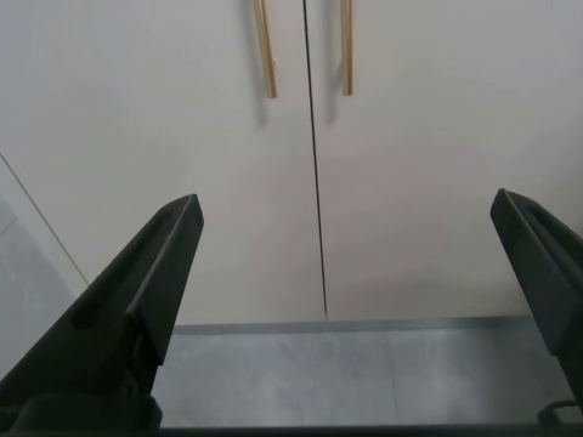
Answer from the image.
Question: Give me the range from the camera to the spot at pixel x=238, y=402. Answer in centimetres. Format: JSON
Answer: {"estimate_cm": 74.2}

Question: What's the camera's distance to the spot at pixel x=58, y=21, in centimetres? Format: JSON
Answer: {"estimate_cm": 39.2}

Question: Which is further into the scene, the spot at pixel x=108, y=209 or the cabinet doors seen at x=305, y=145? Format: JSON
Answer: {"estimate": "spot at pixel x=108, y=209"}

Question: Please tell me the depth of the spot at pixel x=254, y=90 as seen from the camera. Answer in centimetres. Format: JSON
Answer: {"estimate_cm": 43.3}

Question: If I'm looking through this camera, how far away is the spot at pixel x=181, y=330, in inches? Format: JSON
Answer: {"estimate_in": 33.4}

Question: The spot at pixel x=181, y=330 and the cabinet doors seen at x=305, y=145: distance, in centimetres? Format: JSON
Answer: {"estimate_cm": 55.6}

